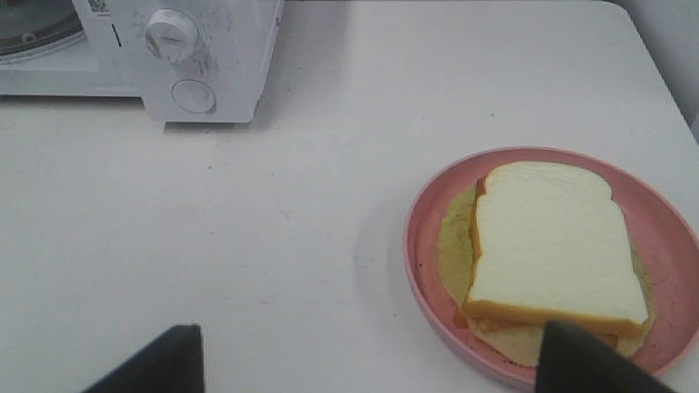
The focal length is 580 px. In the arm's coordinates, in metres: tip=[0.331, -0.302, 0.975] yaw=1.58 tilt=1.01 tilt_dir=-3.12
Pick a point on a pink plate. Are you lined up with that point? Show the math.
Pink plate: at (677, 243)
Where the gripper would land if it went straight down: below the image
Error right in the image ≈ 0.224 m
Error up in the image ≈ 0.184 m
Image right, in the arm's axes = (cos(yaw), sin(yaw)) = (cos(1.58), sin(1.58)) = (-0.009, 1.000)
Image up, in the arm's axes = (-sin(yaw), cos(yaw)) = (-1.000, -0.009)
Move = error right · image right + error up · image up = 0.224 · (-0.009, 1.000) + 0.184 · (-1.000, -0.009) = (-0.186, 0.222) m
Target = tip + move = (0.331, -0.302) + (-0.186, 0.222) = (0.145, -0.080) m
Distance to move = √((-0.186)² + 0.222²) = 0.290 m
Lined up (within 0.02 m)? 0.290 ≥ 0.02, so no
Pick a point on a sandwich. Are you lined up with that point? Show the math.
Sandwich: at (558, 250)
Where the gripper would land if it went straight down: below the image
Error right in the image ≈ 0.126 m
Error up in the image ≈ 0.160 m
Image right, in the arm's axes = (cos(yaw), sin(yaw)) = (cos(1.58), sin(1.58)) = (-0.009, 1.000)
Image up, in the arm's axes = (-sin(yaw), cos(yaw)) = (-1.000, -0.009)
Move = error right · image right + error up · image up = 0.126 · (-0.009, 1.000) + 0.160 · (-1.000, -0.009) = (-0.161, 0.125) m
Target = tip + move = (0.331, -0.302) + (-0.161, 0.125) = (0.170, -0.177) m
Distance to move = √((-0.161)² + 0.125²) = 0.204 m
Lined up (within 0.02 m)? 0.204 ≥ 0.02, so no
